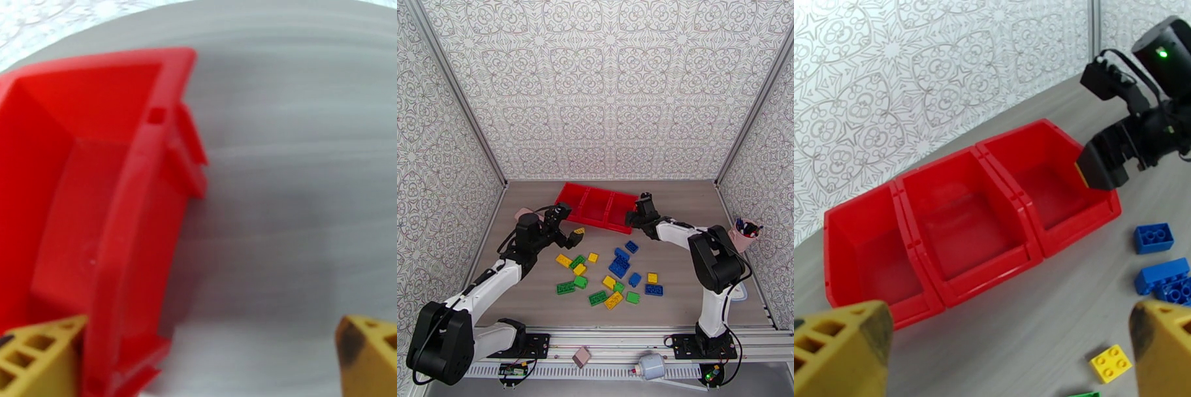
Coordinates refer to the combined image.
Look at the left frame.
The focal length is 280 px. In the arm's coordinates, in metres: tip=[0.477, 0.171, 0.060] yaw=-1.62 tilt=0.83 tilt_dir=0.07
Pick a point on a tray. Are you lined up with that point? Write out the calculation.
Tray: at (355, 196)
Spot straight below the gripper: (238, 324)
Offset right in the image ≈ 0.071 m
Offset up in the image ≈ 0.068 m
Image right, in the arm's axes = (cos(yaw), sin(yaw)) = (cos(-1.62), sin(-1.62)) = (-0.049, -0.999)
Image up, in the arm's axes = (-sin(yaw), cos(yaw)) = (0.999, -0.049)
Move = offset right * image right + offset up * image up = 0.071 * (-0.049, -0.999) + 0.068 * (0.999, -0.049) = (0.064, -0.074) m
New position = tip + move = (0.477, 0.171) + (0.064, -0.074) = (0.541, 0.097) m
Length of the move = sqrt(0.064^2 + (-0.074)^2) = 0.098 m
Lined up (within 0.02 m)? 0.098 >= 0.02, so no
